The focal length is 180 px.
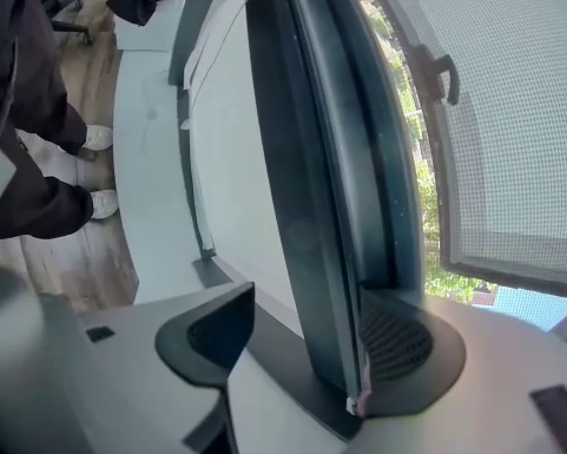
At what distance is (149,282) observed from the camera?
707 millimetres

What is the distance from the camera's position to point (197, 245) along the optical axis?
80.0 centimetres

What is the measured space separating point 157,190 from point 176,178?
0.318 ft

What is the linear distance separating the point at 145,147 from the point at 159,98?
25.1cm

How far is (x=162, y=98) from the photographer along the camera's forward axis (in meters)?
0.633

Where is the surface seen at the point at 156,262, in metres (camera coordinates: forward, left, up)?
(0.720, 0.560, -0.169)

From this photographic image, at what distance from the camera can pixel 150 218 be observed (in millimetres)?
695

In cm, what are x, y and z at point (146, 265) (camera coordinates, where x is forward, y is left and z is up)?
(70.2, 59.9, -18.5)

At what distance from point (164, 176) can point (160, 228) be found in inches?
8.84

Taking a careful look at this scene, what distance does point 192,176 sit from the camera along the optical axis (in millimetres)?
758

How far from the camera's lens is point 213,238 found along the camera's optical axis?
2.592ft

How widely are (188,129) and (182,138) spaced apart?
54 millimetres

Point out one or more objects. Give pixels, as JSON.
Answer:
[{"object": "bar", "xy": [318, 160]}]

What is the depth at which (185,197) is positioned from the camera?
0.756m

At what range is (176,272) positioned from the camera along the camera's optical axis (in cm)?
76.2
